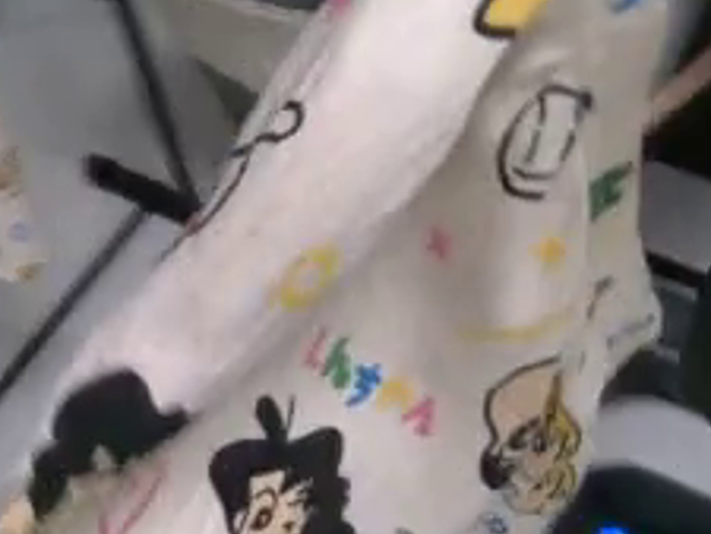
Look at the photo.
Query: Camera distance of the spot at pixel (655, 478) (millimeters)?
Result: The camera is 449 mm from the spot at pixel (655, 478).
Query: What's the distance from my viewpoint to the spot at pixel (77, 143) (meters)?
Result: Its depth is about 1.519 m.
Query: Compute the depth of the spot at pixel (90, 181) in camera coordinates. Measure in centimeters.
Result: About 148.1 cm from the camera.
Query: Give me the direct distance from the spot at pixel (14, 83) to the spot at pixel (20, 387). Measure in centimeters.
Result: It's about 54.7 cm.
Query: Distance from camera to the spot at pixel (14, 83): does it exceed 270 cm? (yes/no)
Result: No.
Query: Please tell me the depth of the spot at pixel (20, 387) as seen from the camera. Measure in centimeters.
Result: About 129.8 cm from the camera.
